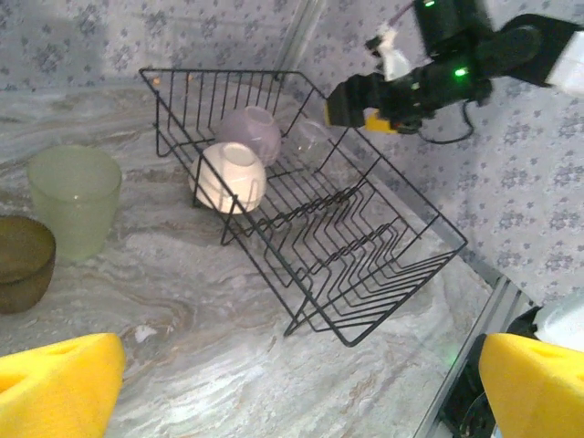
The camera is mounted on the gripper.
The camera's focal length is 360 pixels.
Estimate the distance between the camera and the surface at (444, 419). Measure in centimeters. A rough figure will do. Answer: 47 cm.
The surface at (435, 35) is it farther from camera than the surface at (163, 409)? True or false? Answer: True.
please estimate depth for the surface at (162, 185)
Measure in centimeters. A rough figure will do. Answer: 53 cm.
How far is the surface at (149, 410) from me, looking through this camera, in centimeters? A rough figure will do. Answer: 34 cm.
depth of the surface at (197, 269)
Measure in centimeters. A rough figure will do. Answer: 46 cm.
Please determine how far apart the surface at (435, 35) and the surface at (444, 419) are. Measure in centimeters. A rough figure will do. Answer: 48 cm.
